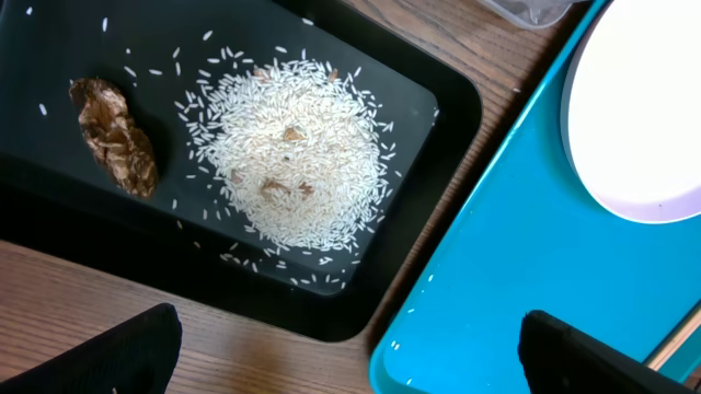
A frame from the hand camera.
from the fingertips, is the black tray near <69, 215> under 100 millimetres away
No.
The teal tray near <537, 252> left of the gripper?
No.
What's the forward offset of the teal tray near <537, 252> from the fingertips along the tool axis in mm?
Approx. 166 millimetres.
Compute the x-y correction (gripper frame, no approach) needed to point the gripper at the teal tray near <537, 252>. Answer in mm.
149 millimetres right, 92 millimetres down.
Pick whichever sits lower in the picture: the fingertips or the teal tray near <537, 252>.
The fingertips.
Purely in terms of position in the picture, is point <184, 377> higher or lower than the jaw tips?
Lower.
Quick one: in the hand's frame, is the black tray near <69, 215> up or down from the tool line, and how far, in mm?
33 millimetres down.
